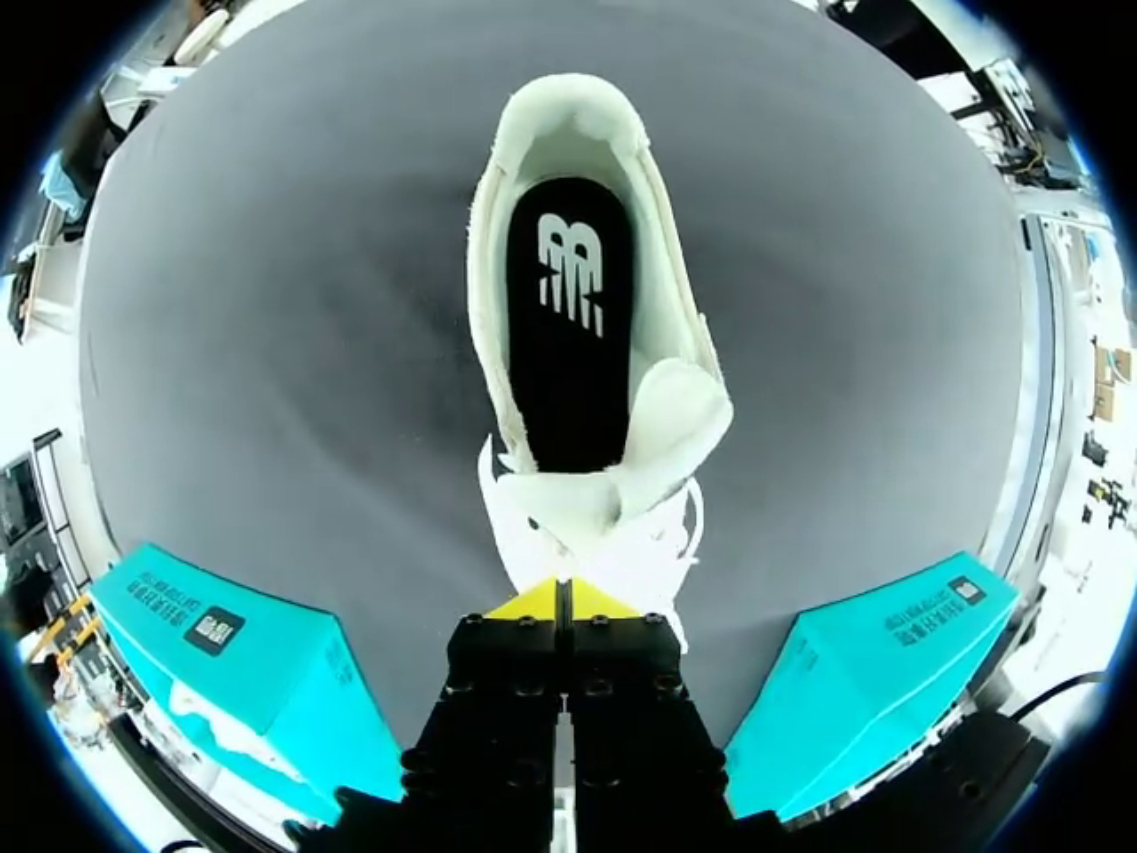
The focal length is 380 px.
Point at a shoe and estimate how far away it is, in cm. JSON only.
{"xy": [594, 347], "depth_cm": 17.2}
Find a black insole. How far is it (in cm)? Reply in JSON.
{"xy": [571, 258], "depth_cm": 16.0}
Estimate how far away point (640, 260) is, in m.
0.15
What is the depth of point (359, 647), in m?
0.26
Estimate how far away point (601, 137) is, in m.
0.10
